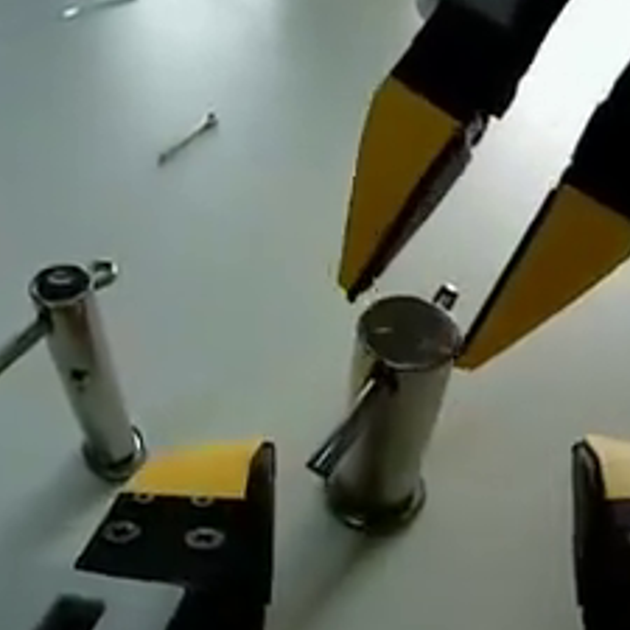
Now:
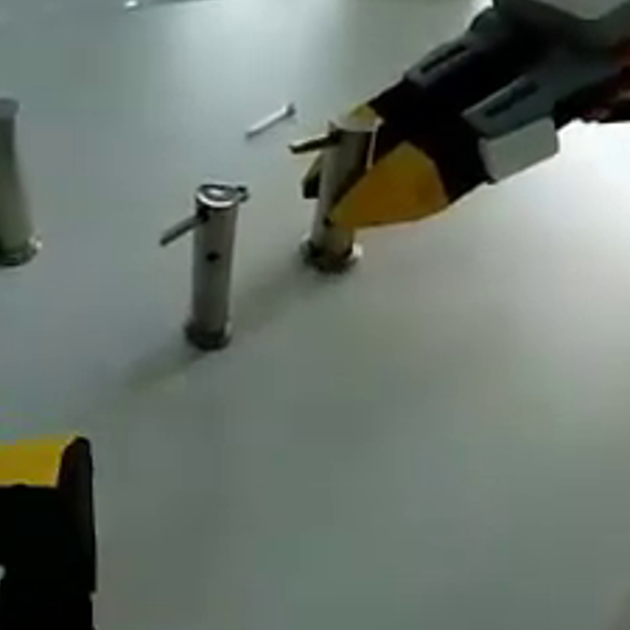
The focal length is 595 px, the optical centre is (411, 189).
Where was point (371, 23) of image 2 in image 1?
[304, 4]
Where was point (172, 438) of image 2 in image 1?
hidden
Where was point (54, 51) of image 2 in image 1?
out of view
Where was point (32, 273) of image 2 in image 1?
out of view
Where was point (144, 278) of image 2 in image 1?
[31, 383]
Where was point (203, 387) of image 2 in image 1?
hidden
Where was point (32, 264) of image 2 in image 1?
out of view
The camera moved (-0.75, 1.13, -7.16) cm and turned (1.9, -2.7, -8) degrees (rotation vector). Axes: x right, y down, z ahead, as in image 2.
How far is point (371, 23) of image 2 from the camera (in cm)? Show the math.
Match in image 1: (304, 4)
Lens distortion: too large to triangulate
Estimated depth: about 59.4 cm
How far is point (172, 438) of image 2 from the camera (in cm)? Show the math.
Match in image 1: hidden, so can't triangulate
Estimated depth: about 16.7 cm
